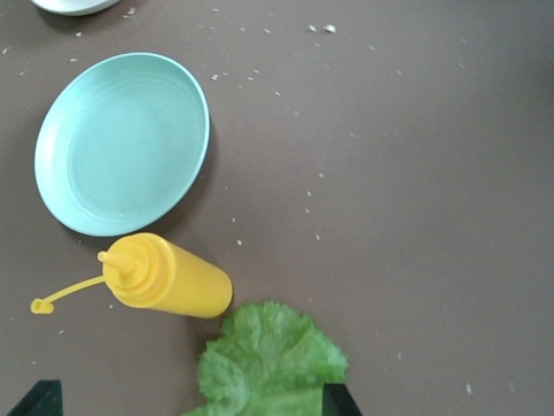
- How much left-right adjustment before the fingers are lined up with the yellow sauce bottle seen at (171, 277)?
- left 2.1 cm
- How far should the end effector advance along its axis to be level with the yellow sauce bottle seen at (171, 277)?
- 11.3 cm
